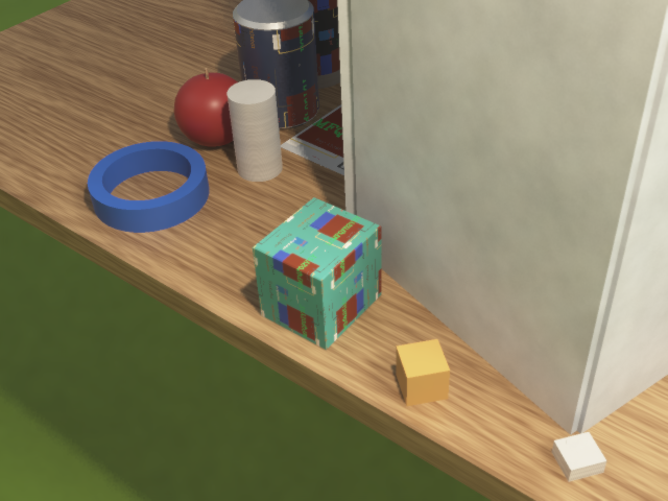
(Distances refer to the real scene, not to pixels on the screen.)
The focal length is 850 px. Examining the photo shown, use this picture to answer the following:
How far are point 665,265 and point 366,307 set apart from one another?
22.3 centimetres

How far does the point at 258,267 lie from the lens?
0.596m

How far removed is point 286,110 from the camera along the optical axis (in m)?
0.804

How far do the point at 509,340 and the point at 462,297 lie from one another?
0.151ft

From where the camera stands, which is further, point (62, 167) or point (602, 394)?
point (62, 167)

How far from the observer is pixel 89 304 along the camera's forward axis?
157.2 cm

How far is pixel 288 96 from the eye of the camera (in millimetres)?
795

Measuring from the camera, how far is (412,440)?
21.95 inches

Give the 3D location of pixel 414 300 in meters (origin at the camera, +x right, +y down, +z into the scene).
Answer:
(0.060, 0.037, 0.637)

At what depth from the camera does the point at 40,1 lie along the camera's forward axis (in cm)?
259.6

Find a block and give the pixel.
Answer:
[422,372]

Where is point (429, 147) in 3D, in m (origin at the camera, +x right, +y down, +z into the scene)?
(0.060, -0.065, 0.541)

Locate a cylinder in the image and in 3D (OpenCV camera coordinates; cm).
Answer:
[255, 129], at (-6.7, -10.2, 72.4)

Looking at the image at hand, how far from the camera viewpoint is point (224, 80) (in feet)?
2.537

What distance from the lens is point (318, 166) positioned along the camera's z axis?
2.536ft

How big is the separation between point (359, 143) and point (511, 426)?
0.222 meters

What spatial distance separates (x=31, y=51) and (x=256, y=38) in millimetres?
345

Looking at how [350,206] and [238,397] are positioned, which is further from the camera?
[238,397]
